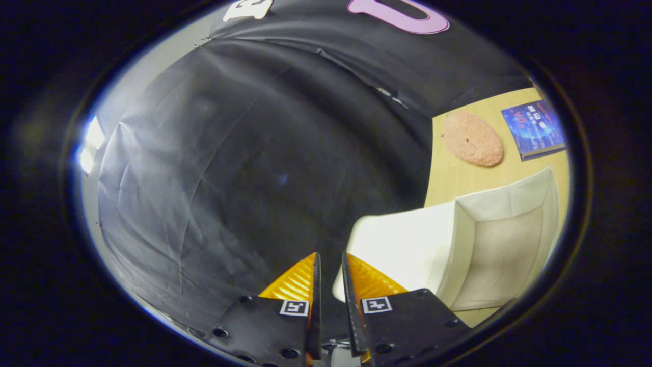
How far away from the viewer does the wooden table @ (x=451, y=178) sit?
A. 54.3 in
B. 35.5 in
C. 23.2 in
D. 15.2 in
D
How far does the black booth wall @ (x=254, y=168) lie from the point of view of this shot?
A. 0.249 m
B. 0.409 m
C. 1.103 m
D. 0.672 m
B
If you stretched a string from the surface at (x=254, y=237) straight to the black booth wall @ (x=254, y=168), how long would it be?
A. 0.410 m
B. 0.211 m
B
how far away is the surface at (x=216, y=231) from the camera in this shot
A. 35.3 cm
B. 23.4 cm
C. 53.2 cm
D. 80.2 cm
A
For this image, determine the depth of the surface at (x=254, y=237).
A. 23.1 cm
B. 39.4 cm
B
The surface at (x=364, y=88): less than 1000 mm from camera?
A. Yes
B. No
A
